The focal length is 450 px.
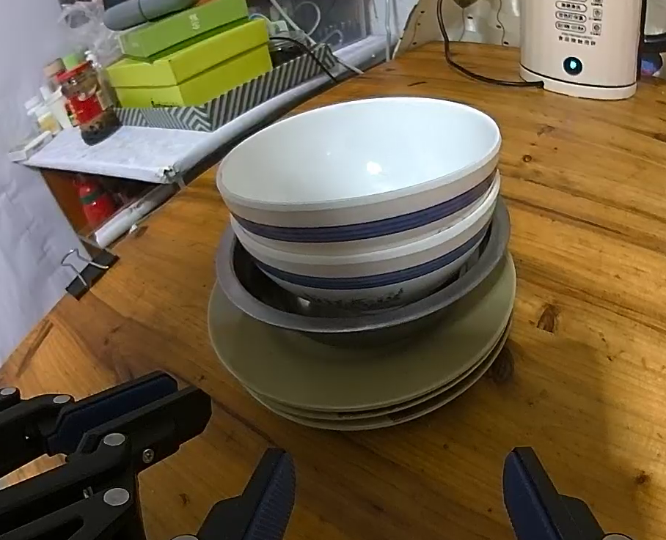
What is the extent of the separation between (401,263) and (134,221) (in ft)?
3.013

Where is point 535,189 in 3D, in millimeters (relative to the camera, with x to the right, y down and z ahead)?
(140, -61, 294)

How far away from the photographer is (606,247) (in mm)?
239

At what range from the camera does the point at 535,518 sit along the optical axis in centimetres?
8.0

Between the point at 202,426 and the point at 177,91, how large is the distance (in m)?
0.474

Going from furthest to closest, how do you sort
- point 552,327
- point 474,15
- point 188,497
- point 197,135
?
point 474,15
point 197,135
point 552,327
point 188,497

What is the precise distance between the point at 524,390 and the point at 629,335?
2.65 inches

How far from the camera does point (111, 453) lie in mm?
108

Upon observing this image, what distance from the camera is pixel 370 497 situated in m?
0.166

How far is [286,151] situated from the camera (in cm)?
20.8

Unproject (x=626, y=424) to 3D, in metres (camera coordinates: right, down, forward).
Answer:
(0.127, 0.064, 0.157)

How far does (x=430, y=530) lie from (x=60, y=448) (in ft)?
0.462

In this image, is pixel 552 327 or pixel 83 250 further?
pixel 83 250

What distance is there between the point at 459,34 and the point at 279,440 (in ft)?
2.232

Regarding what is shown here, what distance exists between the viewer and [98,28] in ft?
2.194

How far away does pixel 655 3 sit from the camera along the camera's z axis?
1.224 ft

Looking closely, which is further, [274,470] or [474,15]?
[474,15]

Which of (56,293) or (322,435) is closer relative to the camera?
(322,435)

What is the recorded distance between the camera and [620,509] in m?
0.132

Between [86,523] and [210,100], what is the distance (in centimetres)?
54.5

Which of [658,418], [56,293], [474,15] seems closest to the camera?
[658,418]

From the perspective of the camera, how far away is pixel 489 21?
0.590 meters

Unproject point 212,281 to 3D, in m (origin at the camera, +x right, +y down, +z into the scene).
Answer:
(-0.081, 0.006, 0.294)
